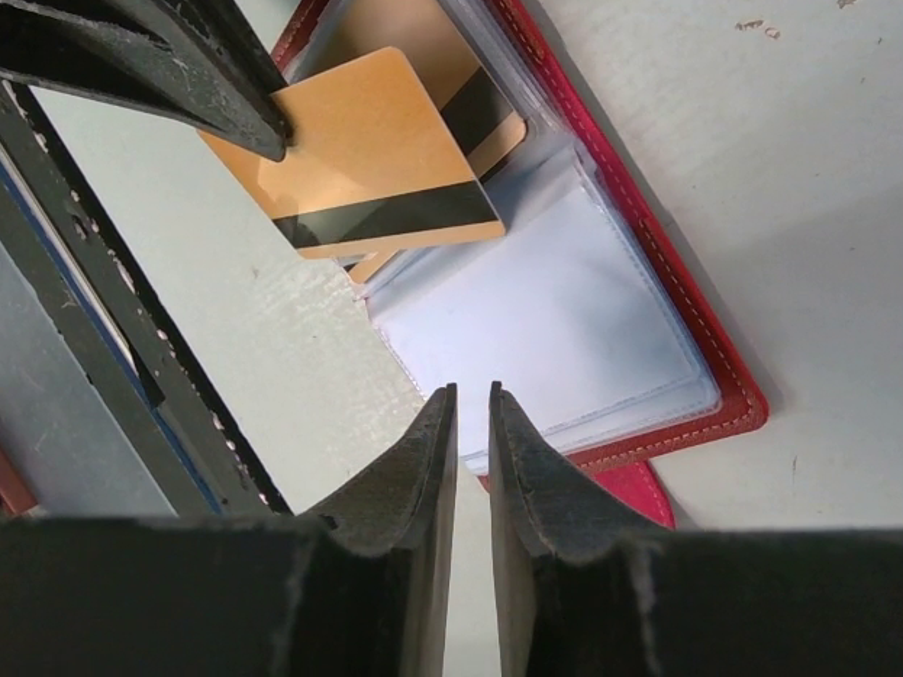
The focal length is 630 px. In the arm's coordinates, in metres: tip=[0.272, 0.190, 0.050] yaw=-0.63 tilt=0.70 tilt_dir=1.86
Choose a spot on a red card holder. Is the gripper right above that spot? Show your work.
Red card holder: pixel (739, 415)
Going straight down, the gripper lands at: (534, 346)
Error right in the image ≈ 0.055 m
Error up in the image ≈ -0.004 m
Image right, in the arm's axes = (cos(yaw), sin(yaw)) = (cos(-0.63), sin(-0.63)) = (0.808, -0.589)
Image up, in the arm's axes = (-sin(yaw), cos(yaw)) = (0.589, 0.808)
Move = error right * image right + error up * image up = 0.055 * (0.808, -0.589) + (-0.004) * (0.589, 0.808) = (0.042, -0.036) m
New position = tip + move = (0.272, 0.190) + (0.042, -0.036) = (0.314, 0.154) m
Distance to move = sqrt(0.042^2 + (-0.036)^2) = 0.055 m
Lined up (within 0.02 m)? 0.055 >= 0.02, so no
